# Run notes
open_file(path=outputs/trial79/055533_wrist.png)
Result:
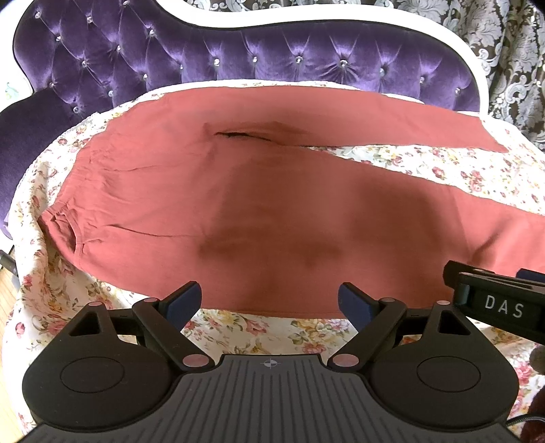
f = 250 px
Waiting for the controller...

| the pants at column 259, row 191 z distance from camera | 28 centimeters |
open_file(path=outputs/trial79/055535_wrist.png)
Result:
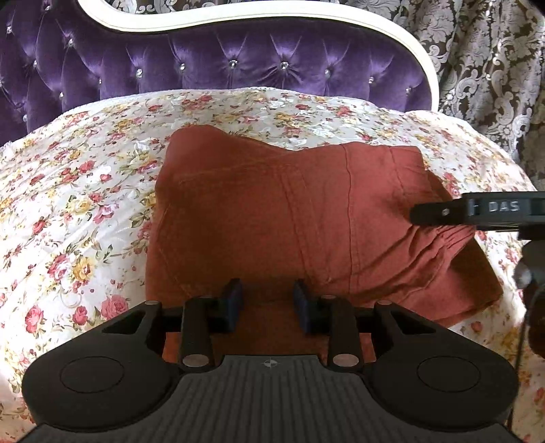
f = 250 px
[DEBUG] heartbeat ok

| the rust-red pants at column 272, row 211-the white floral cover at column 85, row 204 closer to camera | The rust-red pants |
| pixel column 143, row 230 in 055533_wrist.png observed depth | 26 centimeters |
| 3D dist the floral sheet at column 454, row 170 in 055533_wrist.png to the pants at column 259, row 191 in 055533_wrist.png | 30 centimeters |
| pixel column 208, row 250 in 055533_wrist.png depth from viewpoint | 25 centimeters |
